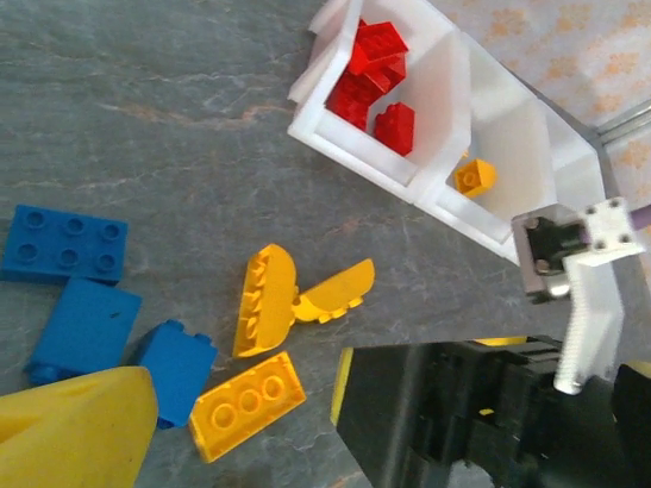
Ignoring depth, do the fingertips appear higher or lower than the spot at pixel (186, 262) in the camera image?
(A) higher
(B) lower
(B) lower

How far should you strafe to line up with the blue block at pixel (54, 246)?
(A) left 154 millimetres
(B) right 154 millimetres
(A) left 154 millimetres

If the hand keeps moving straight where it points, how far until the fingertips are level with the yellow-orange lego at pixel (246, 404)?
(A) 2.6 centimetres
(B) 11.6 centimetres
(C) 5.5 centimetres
(B) 11.6 centimetres

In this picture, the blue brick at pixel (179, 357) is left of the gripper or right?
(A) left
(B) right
(A) left

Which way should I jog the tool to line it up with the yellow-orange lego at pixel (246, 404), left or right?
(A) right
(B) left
(B) left

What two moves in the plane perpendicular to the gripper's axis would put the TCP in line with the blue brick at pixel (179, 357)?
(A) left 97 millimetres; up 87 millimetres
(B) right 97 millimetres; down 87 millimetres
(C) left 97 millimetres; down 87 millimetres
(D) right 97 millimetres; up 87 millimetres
(C) left 97 millimetres; down 87 millimetres

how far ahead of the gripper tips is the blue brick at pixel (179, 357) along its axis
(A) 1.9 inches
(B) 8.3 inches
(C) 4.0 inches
(C) 4.0 inches

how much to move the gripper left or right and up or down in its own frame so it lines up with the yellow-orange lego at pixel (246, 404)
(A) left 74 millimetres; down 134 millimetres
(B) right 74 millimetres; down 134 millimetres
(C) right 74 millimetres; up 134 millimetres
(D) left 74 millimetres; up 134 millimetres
(A) left 74 millimetres; down 134 millimetres

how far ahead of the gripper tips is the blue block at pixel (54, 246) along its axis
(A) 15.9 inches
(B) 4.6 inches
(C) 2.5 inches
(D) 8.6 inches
(B) 4.6 inches

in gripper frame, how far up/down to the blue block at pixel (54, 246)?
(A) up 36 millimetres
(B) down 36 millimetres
(B) down 36 millimetres

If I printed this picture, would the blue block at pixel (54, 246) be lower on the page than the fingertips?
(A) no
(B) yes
(A) no

